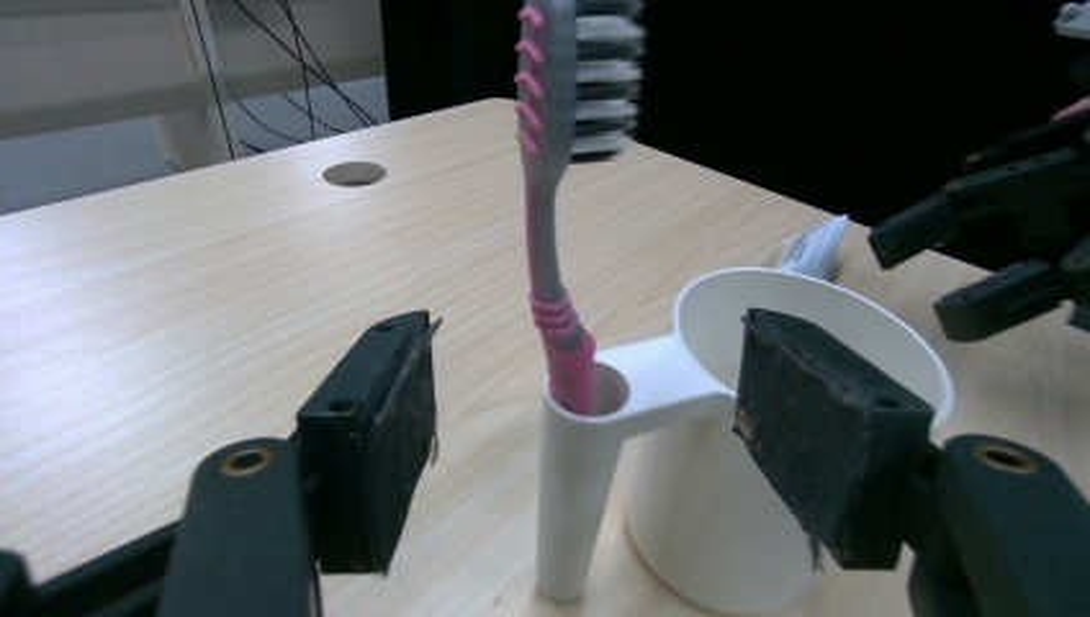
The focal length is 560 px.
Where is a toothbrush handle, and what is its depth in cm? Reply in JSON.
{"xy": [566, 338], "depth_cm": 12.3}
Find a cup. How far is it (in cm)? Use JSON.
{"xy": [713, 525], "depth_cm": 16.9}
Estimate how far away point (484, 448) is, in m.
0.242
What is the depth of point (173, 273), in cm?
32.7
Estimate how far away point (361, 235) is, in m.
0.377
